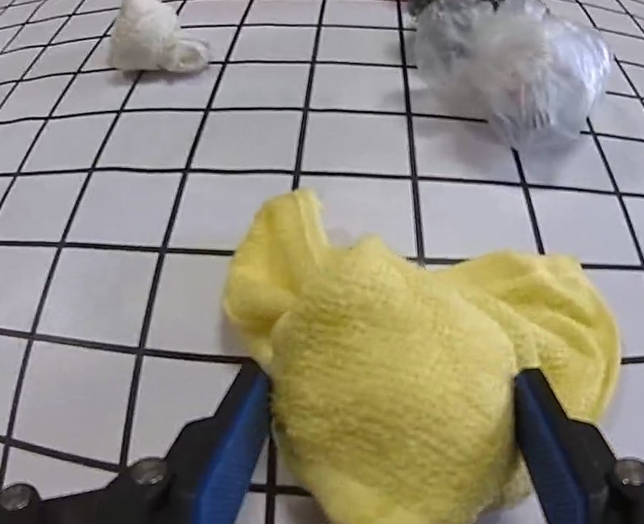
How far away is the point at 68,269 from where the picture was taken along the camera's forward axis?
16.5 cm

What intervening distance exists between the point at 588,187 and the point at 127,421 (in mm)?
197

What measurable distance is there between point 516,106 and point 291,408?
0.452 feet

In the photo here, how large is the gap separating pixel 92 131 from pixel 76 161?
20mm

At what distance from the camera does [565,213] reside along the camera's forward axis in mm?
174

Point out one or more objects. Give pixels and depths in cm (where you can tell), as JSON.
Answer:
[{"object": "clear plastic wad", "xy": [527, 70]}, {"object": "checked table", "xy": [5, 220], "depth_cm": 17.9}, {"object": "white tissue wad", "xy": [151, 42], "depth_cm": 21.2}, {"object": "crumpled yellow cloth", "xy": [417, 363], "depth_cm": 10.0}]

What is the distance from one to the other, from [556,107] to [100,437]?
0.197 meters

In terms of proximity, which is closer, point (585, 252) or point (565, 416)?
point (565, 416)

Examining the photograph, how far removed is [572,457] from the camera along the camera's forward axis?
7.5cm

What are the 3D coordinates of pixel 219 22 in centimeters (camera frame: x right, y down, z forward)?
(-6.4, -13.9, 25.6)

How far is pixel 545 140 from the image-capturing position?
7.17 inches

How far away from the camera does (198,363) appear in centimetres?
14.5

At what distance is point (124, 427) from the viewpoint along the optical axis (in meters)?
0.134

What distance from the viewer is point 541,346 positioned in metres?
0.129

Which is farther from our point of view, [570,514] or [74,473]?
[74,473]

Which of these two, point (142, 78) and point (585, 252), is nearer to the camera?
point (585, 252)

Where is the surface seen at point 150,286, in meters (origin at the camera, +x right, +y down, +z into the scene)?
(-0.060, 0.009, 0.161)

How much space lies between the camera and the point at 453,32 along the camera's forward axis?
0.172 meters
